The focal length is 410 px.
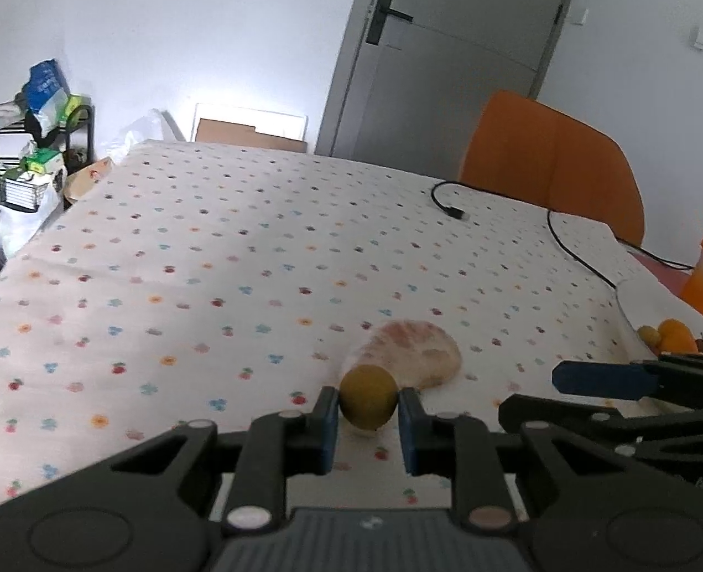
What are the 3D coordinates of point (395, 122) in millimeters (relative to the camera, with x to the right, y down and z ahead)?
(175, -679, 1616)

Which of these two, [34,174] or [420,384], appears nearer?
[420,384]

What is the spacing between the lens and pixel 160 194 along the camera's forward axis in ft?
1.070

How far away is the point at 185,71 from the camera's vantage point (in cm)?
139.7

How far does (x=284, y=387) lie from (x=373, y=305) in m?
0.093

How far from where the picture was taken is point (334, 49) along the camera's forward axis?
143.3 cm

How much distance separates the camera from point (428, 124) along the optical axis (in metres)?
1.633

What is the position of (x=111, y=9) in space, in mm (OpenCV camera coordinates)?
(-989, -1125, 1175)

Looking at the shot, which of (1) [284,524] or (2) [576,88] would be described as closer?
(1) [284,524]

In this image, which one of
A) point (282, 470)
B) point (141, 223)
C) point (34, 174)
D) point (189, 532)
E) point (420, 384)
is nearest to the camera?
point (189, 532)

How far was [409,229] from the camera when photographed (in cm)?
37.5

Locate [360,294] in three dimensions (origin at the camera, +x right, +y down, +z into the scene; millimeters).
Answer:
(6, 6, 272)

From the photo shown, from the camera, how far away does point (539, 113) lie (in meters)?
0.721

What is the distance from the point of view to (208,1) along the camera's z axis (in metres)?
1.251

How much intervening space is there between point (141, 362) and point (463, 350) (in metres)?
0.185

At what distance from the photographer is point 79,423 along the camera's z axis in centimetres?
14.3

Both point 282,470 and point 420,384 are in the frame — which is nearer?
point 282,470

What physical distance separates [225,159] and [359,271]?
0.236 m

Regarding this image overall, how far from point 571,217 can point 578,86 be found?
3.802ft

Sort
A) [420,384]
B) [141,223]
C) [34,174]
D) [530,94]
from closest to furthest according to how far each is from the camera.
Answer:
1. [420,384]
2. [141,223]
3. [34,174]
4. [530,94]

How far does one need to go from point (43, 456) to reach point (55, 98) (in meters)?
1.700

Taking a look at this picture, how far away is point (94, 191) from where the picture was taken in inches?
12.00

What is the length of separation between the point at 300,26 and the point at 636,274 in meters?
1.458
